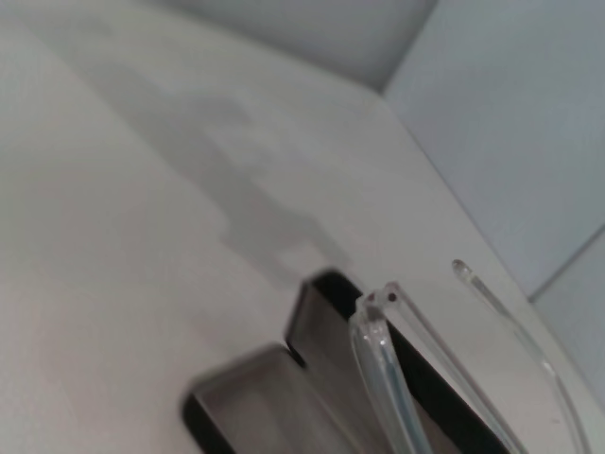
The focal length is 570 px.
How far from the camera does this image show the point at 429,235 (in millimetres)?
478

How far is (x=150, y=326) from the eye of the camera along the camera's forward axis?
0.867 ft

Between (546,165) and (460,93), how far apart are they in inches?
5.19

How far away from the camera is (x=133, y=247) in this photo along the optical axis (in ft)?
0.966

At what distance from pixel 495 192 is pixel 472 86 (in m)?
0.115

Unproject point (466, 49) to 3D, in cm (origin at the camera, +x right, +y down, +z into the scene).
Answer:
(15.7, -17.8, 57.5)

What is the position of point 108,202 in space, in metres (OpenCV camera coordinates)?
(-0.107, -0.014, 0.308)

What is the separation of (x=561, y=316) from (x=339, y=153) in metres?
0.223

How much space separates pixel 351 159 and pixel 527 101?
16.1 cm

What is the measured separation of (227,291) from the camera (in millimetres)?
306

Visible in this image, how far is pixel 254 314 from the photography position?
304 millimetres

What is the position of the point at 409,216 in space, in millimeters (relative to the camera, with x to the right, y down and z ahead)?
(86, -11, 486)

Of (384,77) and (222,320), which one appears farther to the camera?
(384,77)

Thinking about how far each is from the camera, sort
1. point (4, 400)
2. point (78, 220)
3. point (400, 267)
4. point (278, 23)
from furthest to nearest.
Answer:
point (278, 23) > point (400, 267) > point (78, 220) > point (4, 400)

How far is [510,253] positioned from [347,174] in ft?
0.513

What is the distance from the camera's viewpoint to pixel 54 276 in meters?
0.258

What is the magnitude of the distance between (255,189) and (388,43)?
1.135 feet

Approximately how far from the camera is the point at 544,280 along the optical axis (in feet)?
1.522

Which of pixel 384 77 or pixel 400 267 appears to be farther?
pixel 384 77

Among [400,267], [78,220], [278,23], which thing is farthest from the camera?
[278,23]

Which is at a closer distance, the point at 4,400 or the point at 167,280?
the point at 4,400

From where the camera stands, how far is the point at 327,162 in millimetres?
480

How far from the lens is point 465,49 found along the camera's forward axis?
576 mm
